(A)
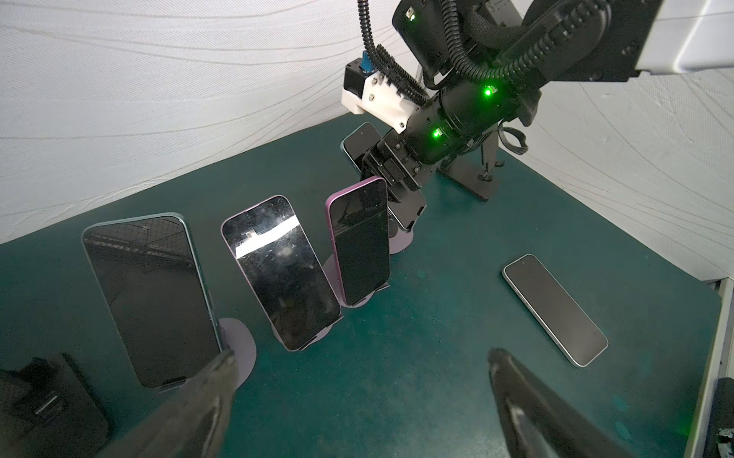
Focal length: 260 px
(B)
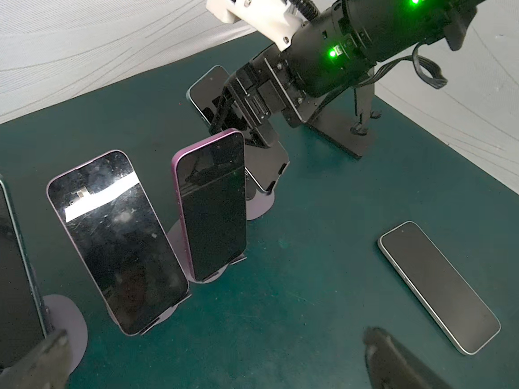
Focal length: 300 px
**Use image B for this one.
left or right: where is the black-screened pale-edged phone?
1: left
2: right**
2

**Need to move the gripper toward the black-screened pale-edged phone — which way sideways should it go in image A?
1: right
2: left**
1

